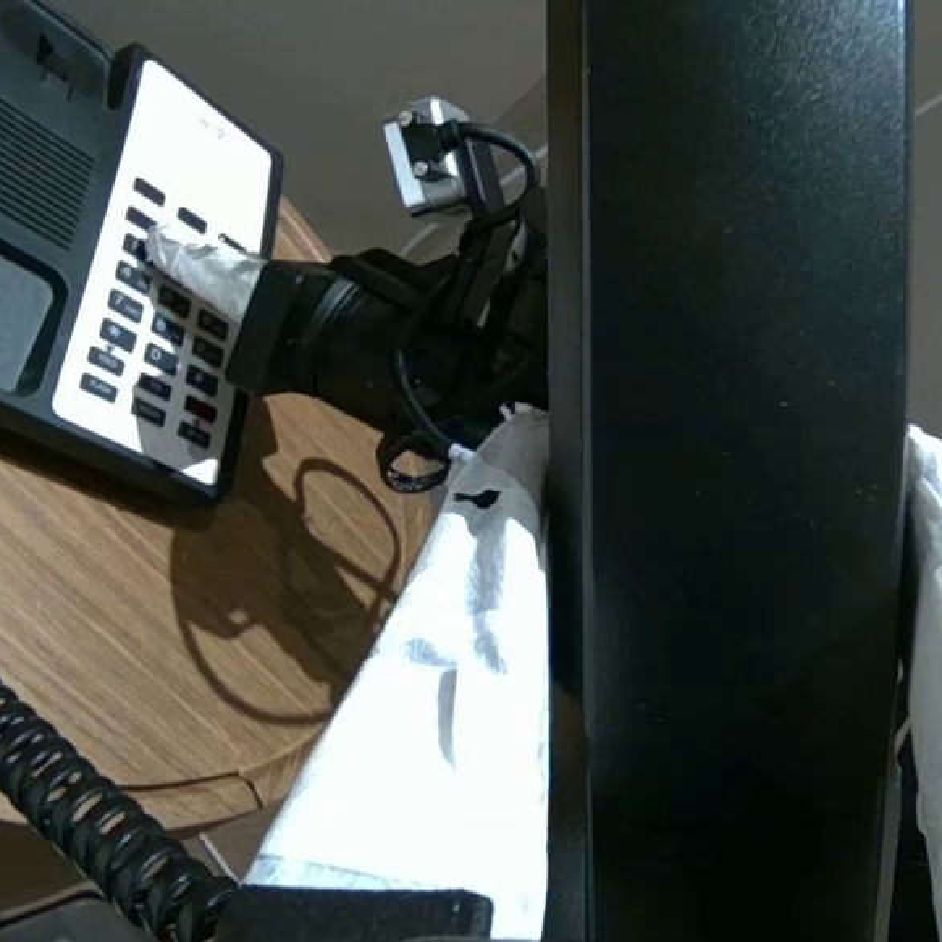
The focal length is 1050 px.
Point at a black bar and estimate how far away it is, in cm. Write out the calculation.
Location: (729, 121)
Edges: (553, 473), (902, 473)
Size in the image = 902 - 553 = 349 px
Physical size ≈ 3.8 cm
Depth = focal length · physical size / size in the image = 1050 · 3.8 / 349 = 11.4 cm
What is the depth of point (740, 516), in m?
0.114
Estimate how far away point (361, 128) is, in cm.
84.6
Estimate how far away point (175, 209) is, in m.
0.485
